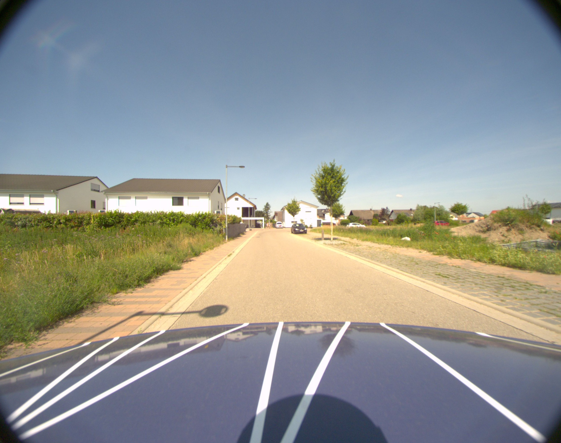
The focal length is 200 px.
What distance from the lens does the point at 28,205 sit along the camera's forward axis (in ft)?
84.2

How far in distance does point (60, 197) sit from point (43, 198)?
6.14 feet

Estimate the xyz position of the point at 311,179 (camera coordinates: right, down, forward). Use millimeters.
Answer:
(2183, -3202, 14348)

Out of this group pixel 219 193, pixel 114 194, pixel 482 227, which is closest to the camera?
pixel 482 227

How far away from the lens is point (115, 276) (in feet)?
15.7

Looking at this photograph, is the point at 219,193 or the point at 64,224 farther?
the point at 219,193

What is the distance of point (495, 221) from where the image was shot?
446 inches

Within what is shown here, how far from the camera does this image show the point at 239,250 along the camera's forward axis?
1221 centimetres

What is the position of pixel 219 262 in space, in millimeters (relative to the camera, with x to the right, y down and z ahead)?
(-2676, 1651, 8471)

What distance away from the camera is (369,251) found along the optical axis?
10.2m

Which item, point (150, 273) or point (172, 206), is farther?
point (172, 206)

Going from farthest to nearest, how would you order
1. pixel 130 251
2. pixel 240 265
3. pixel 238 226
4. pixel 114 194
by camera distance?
pixel 114 194, pixel 238 226, pixel 130 251, pixel 240 265

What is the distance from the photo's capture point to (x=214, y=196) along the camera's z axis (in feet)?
102

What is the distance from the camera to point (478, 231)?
12.0 m

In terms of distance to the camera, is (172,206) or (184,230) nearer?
(184,230)

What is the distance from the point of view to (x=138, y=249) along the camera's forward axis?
8.66 meters

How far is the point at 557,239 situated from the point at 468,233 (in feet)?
10.7

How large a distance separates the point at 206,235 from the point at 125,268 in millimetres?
9406

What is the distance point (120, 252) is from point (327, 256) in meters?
8.94

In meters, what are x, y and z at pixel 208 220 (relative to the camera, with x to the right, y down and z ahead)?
(-6.09, -0.29, 16.47)

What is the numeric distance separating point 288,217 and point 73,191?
4107cm

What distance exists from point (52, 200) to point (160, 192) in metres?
13.8

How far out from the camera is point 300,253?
10.5 meters
